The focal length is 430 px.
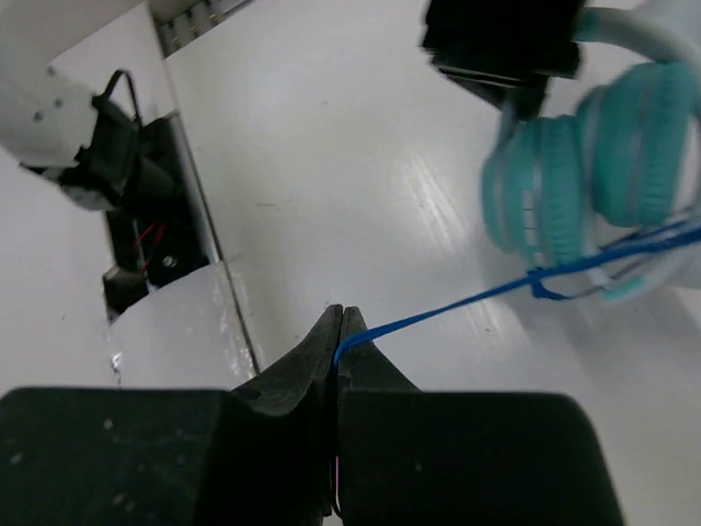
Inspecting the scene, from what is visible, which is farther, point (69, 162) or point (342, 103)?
point (342, 103)

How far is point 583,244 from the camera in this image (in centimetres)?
23.8

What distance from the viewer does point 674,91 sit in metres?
0.200

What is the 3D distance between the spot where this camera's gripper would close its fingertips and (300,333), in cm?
26.2

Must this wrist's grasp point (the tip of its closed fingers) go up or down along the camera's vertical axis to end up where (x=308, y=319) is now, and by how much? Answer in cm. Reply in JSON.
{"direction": "down", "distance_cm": 3.7}

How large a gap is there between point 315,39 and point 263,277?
275mm

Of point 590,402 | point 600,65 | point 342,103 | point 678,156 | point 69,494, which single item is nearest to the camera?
point 69,494

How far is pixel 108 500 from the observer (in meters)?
0.029

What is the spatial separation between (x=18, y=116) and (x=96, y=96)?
0.069 m

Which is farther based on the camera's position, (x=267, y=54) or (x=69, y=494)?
(x=267, y=54)

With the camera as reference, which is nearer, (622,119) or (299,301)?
(622,119)

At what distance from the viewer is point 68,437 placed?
31 millimetres

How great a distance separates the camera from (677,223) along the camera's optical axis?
0.224 metres

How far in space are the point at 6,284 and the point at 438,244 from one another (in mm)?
526

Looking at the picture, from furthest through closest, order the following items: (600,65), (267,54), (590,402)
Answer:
(267,54), (600,65), (590,402)

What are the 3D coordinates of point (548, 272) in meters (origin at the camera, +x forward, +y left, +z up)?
(0.256, -0.112, -0.007)

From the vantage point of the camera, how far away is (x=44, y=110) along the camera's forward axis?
0.982ft

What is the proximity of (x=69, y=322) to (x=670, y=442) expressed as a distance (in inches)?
22.84

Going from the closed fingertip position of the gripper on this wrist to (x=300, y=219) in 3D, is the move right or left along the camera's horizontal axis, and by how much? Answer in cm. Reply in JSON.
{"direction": "left", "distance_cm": 5.4}

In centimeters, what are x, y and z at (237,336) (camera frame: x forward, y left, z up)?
(41.5, 11.9, -7.4)

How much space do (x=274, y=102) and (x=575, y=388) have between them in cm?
40.6

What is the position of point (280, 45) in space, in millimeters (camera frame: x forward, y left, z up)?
(494, 92, 248)

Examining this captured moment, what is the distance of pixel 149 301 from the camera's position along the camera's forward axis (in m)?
0.454

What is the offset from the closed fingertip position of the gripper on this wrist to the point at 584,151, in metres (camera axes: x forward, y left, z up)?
(0.077, -0.125, 0.076)

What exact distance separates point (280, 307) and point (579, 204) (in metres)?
0.277

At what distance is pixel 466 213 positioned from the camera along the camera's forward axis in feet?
1.263

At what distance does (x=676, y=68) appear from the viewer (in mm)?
205
